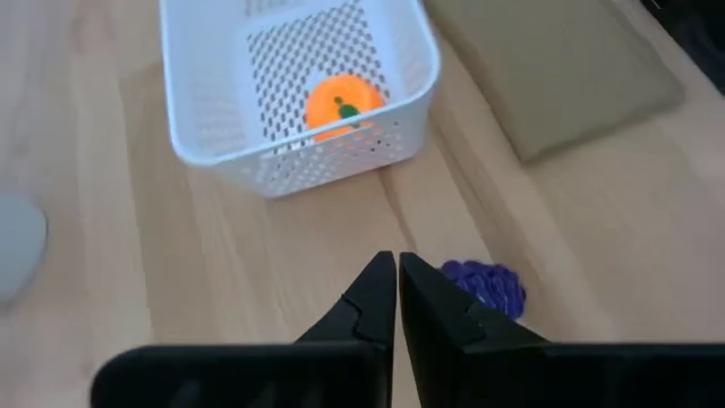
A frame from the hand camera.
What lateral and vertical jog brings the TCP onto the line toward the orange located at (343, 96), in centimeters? left 2.4 and up 4.2
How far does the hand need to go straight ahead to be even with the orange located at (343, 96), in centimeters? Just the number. 14.2
